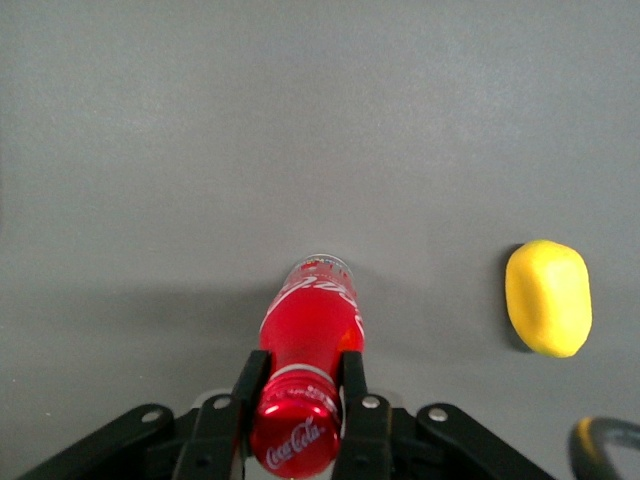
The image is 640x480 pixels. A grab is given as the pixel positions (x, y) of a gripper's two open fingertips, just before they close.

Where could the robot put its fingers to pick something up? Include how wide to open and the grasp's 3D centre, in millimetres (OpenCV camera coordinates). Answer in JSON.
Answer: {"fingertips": [[481, 297], [599, 289]], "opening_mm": 88, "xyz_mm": [160, 39, 282]}

